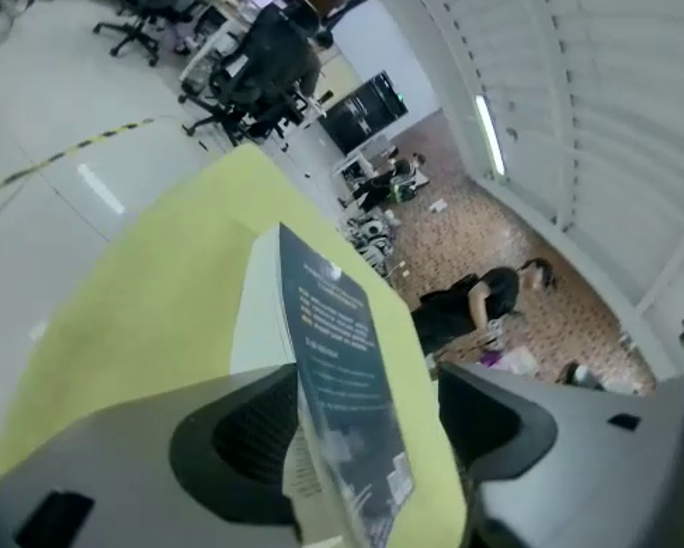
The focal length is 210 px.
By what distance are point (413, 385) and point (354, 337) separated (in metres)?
0.294

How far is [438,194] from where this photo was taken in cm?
399.9

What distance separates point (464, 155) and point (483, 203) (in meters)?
1.078

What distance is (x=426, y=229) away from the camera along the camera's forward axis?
145.78 inches

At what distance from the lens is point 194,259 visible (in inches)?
6.50

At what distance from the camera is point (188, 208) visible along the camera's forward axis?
0.178 m

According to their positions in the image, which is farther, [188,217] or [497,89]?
[497,89]

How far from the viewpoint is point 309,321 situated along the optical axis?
0.575 feet

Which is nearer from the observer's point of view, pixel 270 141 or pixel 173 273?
pixel 173 273

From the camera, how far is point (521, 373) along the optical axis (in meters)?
1.545

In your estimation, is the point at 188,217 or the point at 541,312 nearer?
the point at 188,217

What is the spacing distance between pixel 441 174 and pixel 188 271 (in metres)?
5.308

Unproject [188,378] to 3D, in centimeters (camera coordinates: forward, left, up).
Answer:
(12.3, 10.4, -7.1)

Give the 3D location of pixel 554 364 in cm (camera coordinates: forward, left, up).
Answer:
(147.1, -211.9, -98.4)

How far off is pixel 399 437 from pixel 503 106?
369.5 cm

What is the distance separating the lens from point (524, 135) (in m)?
1.906

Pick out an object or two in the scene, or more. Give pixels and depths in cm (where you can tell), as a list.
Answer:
- mat (153,319)
- book (336,368): 17.3 cm

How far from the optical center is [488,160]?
3152 millimetres
